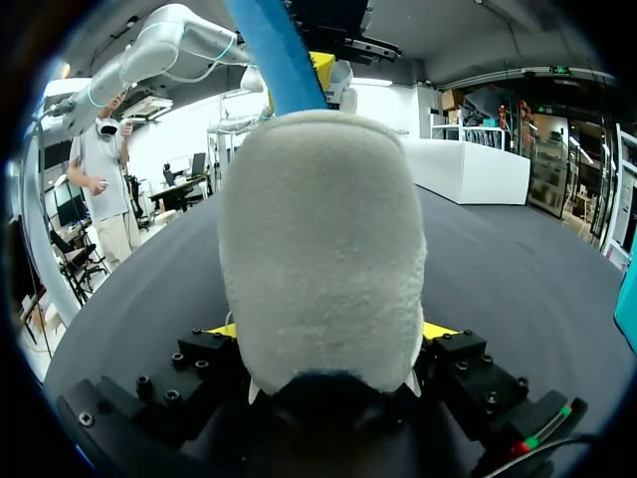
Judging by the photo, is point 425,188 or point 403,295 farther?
point 425,188

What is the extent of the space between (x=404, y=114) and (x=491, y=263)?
5063 mm

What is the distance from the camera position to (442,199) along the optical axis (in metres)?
0.431

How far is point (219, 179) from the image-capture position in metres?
1.913

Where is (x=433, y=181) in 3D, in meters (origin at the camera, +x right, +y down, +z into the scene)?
(0.261, -0.165, 0.484)

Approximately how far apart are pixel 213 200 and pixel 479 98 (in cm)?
379.2

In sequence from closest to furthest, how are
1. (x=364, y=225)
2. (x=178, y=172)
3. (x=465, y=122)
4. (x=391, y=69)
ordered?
1. (x=364, y=225)
2. (x=465, y=122)
3. (x=391, y=69)
4. (x=178, y=172)

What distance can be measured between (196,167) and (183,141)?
3369 millimetres

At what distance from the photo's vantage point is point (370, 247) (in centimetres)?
5.2

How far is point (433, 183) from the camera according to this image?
1.592 feet

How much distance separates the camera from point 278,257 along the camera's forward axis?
0.051m

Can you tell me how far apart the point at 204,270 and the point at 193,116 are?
541.8cm

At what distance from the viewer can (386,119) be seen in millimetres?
3986

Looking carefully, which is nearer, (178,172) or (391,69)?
(391,69)

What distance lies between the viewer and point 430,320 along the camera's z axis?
5.34 inches

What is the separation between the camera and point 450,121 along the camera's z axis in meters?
3.495

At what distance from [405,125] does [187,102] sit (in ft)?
16.920

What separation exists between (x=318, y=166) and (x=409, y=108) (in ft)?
17.460

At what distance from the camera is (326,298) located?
0.051 m

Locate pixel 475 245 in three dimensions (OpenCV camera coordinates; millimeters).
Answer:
(188, 1, 231)

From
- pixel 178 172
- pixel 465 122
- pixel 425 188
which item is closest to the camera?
pixel 425 188

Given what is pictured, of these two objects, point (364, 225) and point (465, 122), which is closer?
point (364, 225)

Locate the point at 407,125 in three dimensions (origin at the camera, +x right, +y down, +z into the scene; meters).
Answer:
(1.713, -2.753, 4.057)
